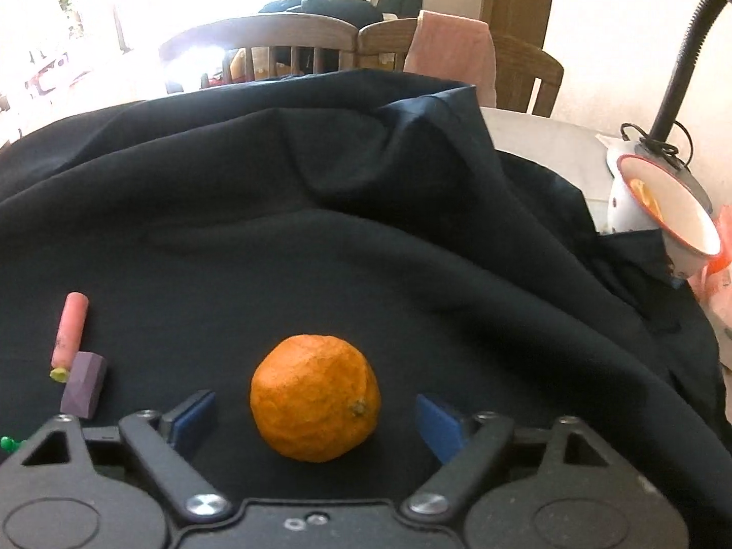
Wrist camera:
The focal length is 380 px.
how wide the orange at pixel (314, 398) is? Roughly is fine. 5 centimeters
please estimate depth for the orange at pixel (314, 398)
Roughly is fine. 13 centimeters
